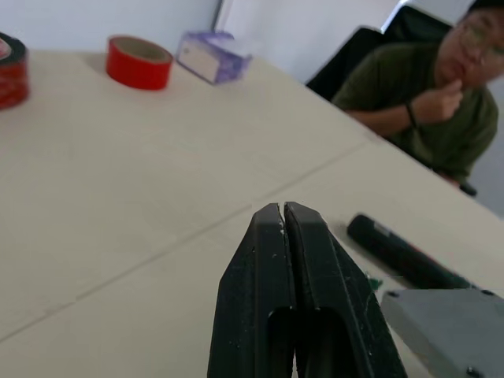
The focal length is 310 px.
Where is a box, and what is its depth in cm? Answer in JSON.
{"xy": [213, 55], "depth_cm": 54.4}
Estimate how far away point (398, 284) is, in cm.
34.3
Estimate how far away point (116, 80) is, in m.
0.456
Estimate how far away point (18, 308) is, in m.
0.192
